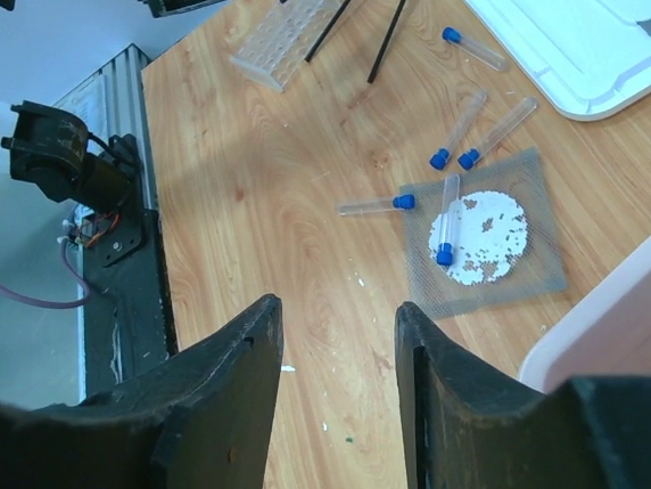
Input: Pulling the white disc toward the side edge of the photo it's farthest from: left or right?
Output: Left
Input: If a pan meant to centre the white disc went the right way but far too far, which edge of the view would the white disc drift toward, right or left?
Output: Left
